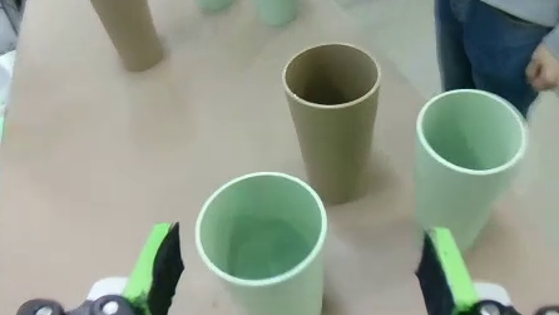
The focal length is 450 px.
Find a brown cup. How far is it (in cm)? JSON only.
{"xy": [330, 78], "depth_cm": 44.5}
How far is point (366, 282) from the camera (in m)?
0.408
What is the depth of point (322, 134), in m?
0.391
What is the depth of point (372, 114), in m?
0.396
